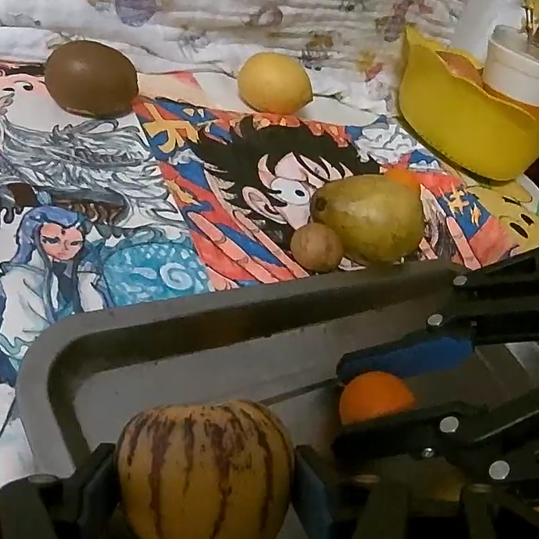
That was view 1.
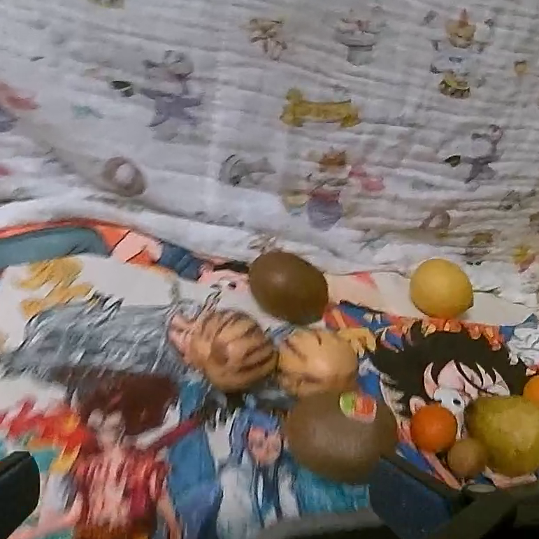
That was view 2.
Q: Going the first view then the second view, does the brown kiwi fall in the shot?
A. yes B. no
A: A. yes
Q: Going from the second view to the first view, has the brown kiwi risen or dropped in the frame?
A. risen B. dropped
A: A. risen
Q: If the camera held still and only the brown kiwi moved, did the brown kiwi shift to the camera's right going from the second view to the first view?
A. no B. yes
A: A. no
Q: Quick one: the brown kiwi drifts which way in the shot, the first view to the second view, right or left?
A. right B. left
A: A. right
